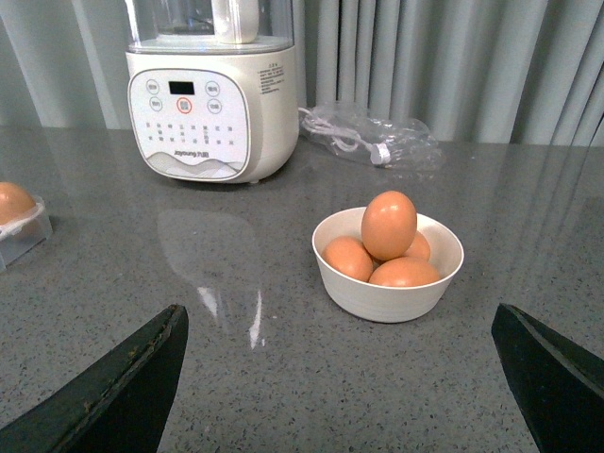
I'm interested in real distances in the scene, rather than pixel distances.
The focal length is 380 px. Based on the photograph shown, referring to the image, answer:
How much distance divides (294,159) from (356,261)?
0.345 m

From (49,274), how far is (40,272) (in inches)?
0.40

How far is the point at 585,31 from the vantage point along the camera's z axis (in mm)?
564

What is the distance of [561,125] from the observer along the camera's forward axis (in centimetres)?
65.4

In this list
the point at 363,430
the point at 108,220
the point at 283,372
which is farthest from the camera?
the point at 108,220

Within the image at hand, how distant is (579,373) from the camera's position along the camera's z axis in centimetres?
7.2

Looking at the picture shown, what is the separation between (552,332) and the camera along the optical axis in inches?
3.33

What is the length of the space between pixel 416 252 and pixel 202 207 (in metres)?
0.265

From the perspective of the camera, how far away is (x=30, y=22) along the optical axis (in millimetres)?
681

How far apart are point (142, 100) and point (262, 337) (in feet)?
1.048

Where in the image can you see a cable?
(380,153)

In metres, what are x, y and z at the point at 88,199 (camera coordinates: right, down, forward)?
(-0.278, -0.041, 0.483)

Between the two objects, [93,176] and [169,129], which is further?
[93,176]

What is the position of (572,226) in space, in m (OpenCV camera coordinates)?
(0.300, -0.005, 0.415)

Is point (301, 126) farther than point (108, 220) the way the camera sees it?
Yes

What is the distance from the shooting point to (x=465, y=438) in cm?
21.0

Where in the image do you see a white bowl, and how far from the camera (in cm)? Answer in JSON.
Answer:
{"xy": [378, 298], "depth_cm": 26.2}

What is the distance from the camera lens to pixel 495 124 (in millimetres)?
666

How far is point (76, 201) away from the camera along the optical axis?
18.80 inches
